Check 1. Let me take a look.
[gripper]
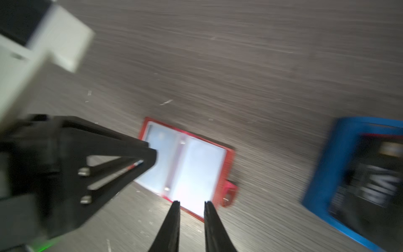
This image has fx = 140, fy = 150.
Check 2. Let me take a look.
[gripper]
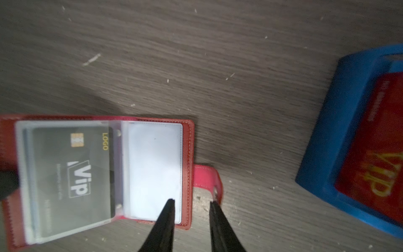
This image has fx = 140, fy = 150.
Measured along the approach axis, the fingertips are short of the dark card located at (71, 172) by 0.020 metres.
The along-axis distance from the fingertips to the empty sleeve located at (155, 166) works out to 0.043 metres.
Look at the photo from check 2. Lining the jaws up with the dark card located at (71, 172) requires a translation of 0.098 metres to the left and 0.009 metres up.
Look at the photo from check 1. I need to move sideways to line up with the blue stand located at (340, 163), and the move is 0.155 metres to the right.
